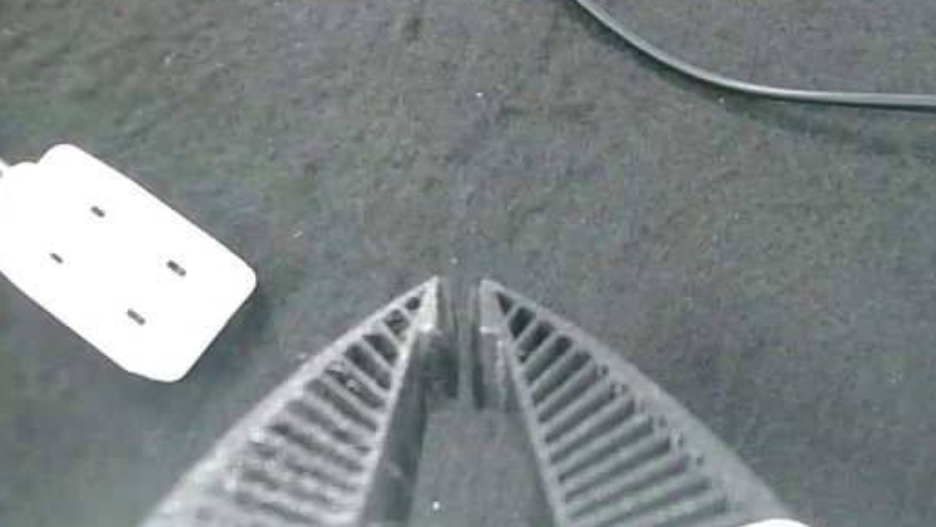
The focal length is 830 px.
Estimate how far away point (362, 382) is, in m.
0.104
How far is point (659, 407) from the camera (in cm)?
9.9
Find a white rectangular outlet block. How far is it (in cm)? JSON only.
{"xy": [119, 258], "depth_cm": 16.4}
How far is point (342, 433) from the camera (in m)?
0.097
